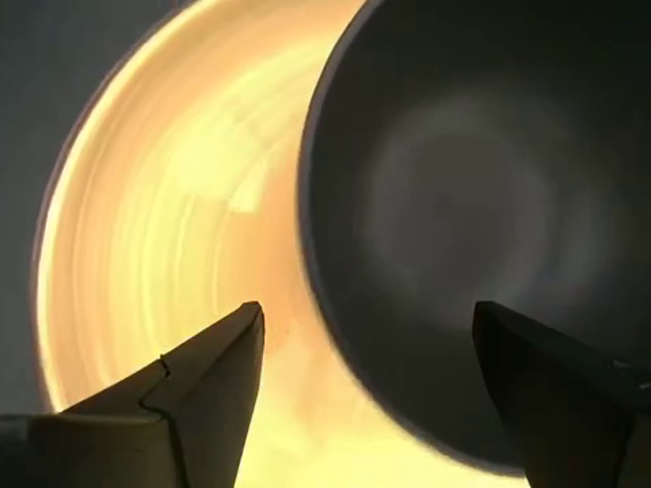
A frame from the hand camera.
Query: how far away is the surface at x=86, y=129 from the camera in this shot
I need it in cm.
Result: About 14.3 centimetres.
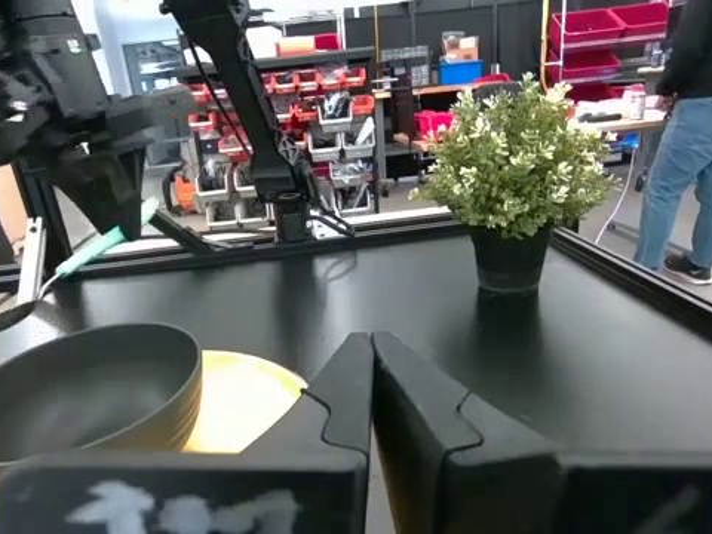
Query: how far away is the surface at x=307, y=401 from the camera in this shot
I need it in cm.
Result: About 7.0 centimetres.
